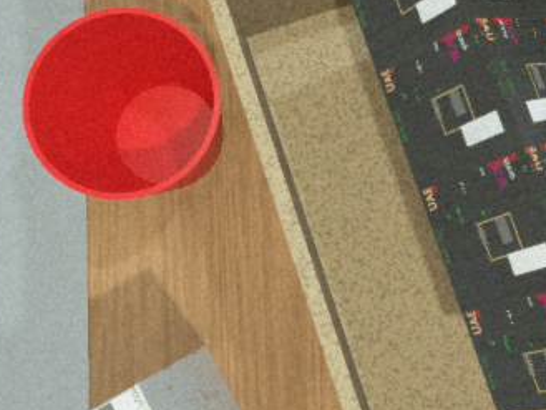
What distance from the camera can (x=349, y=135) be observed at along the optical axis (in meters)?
0.460

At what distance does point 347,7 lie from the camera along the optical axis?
1.528ft

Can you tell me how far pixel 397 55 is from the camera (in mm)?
327

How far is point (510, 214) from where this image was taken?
30.0cm

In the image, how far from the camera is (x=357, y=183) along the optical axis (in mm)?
457
